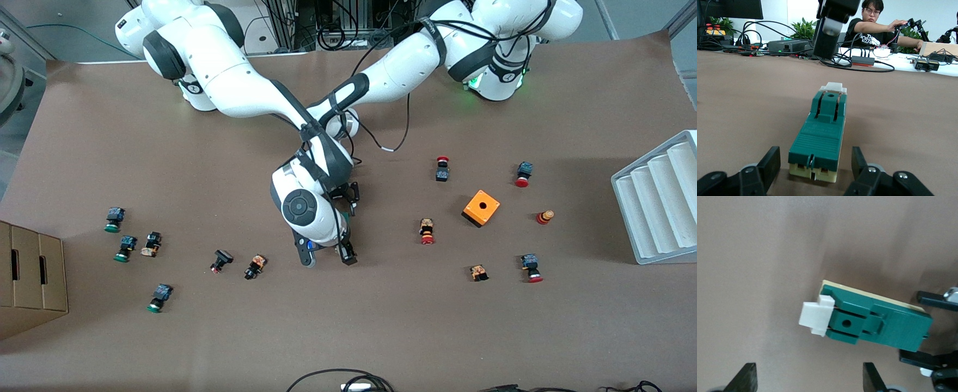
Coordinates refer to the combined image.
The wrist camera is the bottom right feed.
**Estimate the true distance between the load switch at pixel column 876, row 322 and the point at column 957, row 271. Answer in cm.**
10.5cm.

**In this picture, how far from the camera is the load switch at pixel column 876, row 322 (cm)?**
20.6cm.

**Not the pixel distance, the real one: how far is the point at column 816, row 204 from the point at column 838, row 336 (cm)?**
12.9cm.

